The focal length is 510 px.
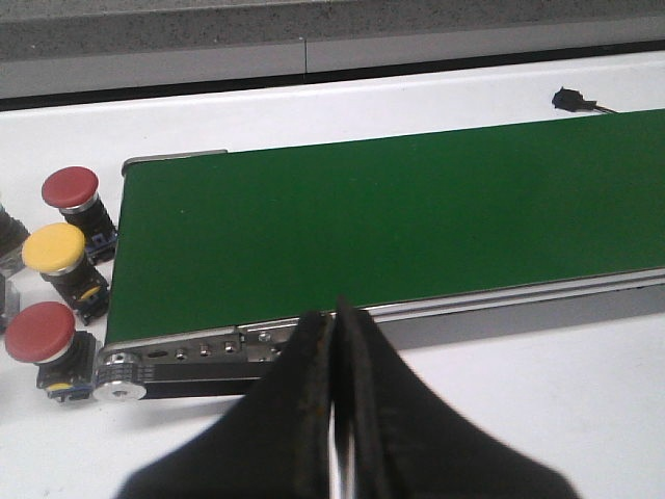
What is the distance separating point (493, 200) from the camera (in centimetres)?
37.2

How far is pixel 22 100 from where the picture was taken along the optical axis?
529 millimetres

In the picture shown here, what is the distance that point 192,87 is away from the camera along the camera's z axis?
1.799 ft

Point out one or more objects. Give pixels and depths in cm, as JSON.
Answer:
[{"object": "red button", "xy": [70, 187], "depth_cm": 36.6}, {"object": "yellow button", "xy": [55, 247], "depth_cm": 33.3}, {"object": "green belt", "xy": [374, 222], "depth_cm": 35.8}, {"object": "white bench", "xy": [539, 374], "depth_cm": 36.3}]

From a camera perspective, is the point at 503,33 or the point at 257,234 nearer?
the point at 257,234

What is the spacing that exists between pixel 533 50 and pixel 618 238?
0.319m

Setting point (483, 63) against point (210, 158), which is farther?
point (483, 63)

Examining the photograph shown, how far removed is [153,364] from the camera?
295mm

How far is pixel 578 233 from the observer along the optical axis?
1.162 ft

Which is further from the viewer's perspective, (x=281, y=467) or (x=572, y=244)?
(x=572, y=244)

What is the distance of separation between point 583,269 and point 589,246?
0.067 feet

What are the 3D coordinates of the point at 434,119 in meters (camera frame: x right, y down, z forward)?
(0.106, -0.112, 0.531)

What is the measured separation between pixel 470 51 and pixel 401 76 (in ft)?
0.267

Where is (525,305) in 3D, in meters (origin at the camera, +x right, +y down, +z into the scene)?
(0.129, 0.053, 0.345)

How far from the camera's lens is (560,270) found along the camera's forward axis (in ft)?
1.101

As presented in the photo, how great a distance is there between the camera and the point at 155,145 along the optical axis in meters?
0.499

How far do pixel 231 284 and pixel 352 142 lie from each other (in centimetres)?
15.4

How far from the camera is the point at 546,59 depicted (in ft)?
1.974
